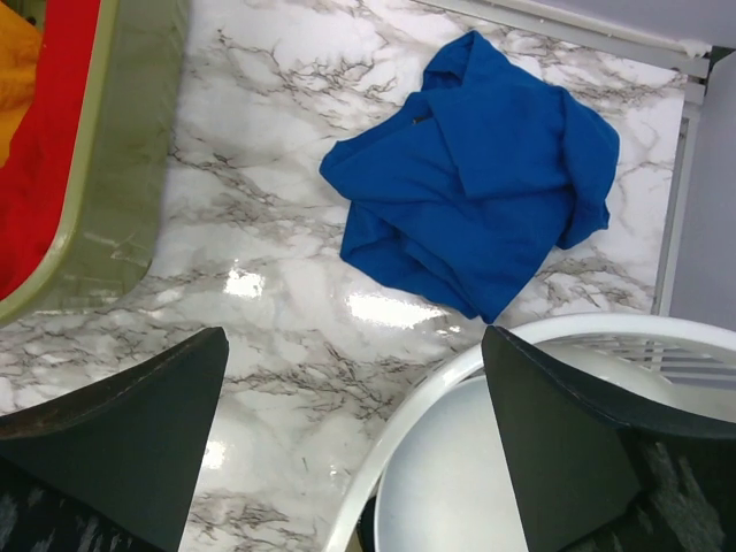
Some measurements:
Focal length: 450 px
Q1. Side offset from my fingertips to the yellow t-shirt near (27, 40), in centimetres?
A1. left: 25.1 centimetres

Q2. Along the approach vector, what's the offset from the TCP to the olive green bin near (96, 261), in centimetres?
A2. approximately 11.8 centimetres

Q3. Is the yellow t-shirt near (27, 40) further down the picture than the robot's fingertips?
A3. no

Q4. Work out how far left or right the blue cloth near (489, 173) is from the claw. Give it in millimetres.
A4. right: 100 millimetres

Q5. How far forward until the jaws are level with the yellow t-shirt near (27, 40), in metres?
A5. approximately 0.275 metres

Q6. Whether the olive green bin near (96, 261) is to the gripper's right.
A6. no

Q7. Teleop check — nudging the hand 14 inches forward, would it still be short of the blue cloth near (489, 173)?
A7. no

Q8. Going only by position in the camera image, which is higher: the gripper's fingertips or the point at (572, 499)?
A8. the gripper's fingertips

